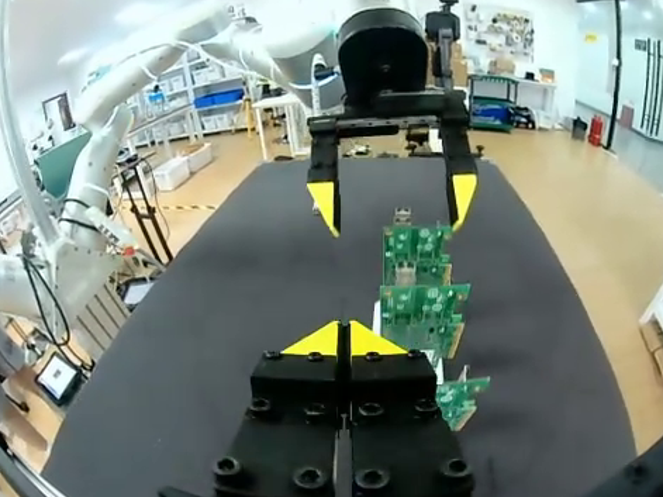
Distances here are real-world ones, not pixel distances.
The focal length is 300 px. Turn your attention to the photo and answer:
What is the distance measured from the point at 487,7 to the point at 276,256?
4.549 metres

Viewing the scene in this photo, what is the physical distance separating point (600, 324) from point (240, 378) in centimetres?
153.5

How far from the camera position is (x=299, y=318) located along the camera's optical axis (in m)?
0.379

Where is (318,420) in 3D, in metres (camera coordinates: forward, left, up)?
(0.073, 0.004, -0.048)

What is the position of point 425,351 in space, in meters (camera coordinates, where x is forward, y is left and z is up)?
(0.247, -0.082, -0.094)

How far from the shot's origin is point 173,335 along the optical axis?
0.366 m

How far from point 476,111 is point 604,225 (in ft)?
7.829

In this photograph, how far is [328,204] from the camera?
21.3cm

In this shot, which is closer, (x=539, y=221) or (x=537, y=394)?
(x=537, y=394)

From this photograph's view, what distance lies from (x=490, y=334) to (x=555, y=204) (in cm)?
213.5

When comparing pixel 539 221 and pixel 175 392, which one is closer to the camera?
pixel 175 392

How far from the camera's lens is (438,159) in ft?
2.432

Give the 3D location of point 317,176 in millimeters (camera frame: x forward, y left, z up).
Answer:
(219, 11, 54)

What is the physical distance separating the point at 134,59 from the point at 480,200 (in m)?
0.863

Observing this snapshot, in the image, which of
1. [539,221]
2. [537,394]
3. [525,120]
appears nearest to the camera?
[537,394]

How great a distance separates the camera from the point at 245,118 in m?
4.211

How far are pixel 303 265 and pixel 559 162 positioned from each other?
10.471ft

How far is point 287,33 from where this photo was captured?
0.964 ft

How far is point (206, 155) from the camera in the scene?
10.844 feet

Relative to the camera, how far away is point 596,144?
8.889ft

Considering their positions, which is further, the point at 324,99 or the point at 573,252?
the point at 573,252

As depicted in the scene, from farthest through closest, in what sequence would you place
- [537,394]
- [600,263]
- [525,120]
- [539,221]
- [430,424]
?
1. [525,120]
2. [539,221]
3. [600,263]
4. [537,394]
5. [430,424]

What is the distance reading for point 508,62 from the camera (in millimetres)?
3079
